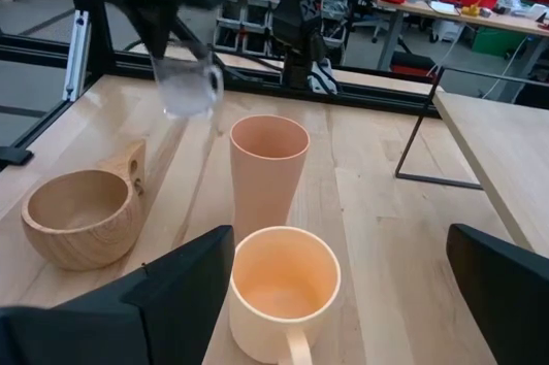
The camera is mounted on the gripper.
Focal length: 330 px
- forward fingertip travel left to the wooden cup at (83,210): 220 mm
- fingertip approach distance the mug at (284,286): 169 mm
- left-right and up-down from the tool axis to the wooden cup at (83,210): left: 249 mm and down: 96 mm
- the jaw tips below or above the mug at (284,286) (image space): above
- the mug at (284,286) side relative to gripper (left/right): left
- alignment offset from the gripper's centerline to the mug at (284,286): left: 34 mm and down: 152 mm
